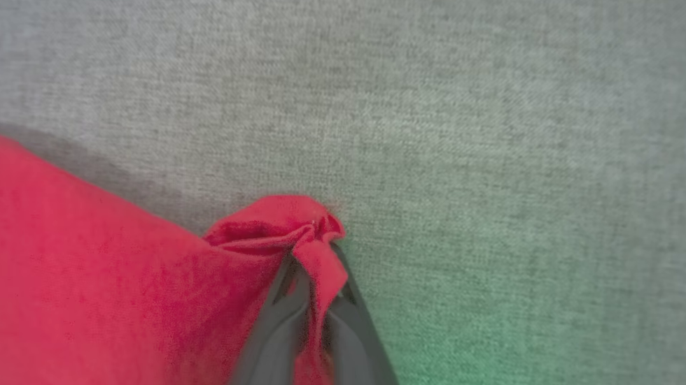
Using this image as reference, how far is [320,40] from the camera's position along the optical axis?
9.7 cm

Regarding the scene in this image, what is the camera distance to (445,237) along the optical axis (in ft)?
0.313

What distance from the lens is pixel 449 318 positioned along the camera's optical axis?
0.312 ft

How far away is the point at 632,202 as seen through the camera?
0.097m

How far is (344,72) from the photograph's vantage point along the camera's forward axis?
0.097m

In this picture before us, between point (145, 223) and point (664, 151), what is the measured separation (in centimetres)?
14.0

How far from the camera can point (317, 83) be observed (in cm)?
9.6

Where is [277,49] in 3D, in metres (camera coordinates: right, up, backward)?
(-0.018, 0.041, -0.097)

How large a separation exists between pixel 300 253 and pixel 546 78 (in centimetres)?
8.1

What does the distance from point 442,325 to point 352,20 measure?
0.287ft

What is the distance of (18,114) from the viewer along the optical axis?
0.311 ft

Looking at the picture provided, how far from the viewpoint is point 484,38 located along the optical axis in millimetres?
98

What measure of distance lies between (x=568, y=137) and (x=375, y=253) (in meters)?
0.060

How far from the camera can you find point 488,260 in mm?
96

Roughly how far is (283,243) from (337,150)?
0.029 meters

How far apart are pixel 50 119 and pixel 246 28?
0.213 feet

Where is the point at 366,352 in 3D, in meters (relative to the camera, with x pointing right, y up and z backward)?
(0.004, -0.028, -0.062)

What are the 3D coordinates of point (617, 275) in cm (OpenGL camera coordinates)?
(7.2, -2.2, -9.7)
